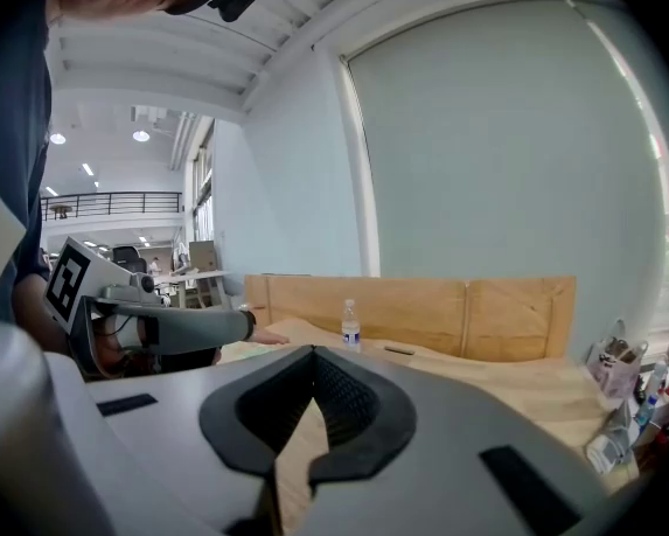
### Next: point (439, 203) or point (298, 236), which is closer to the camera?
point (439, 203)

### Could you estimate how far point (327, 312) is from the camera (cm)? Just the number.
96.6

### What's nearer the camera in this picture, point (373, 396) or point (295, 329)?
point (373, 396)

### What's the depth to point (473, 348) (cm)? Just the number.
55.1

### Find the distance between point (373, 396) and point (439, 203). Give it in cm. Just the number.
93.4

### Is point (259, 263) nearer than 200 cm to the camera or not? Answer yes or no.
Yes

